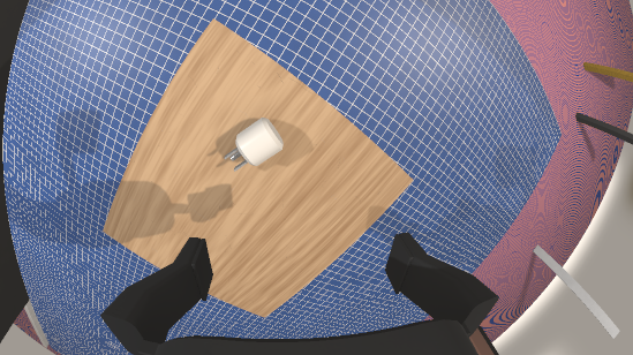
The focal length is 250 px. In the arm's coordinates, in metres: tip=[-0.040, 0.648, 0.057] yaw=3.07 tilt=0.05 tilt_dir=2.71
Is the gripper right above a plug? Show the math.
Plug: at (256, 143)
Where the gripper would land: (285, 162)
Offset right in the picture ≈ -0.024 m
Offset up in the picture ≈ 0.028 m
Picture right, in the arm's axes = (cos(yaw), sin(yaw)) = (cos(3.07), sin(3.07)) = (-0.997, 0.072)
Picture up, in the arm's axes = (-sin(yaw), cos(yaw)) = (-0.072, -0.997)
Move = offset right · picture right + offset up · picture up = -0.024 · (-0.997, 0.072) + 0.028 · (-0.072, -0.997) = (0.022, -0.030) m
Goal = tip + move = (-0.040, 0.648) + (0.022, -0.030) = (-0.018, 0.618) m
Length of the move = √(0.022² + (-0.030)²) = 0.037 m
Lined up (within 0.02 m)? 0.037 ≥ 0.02, so no
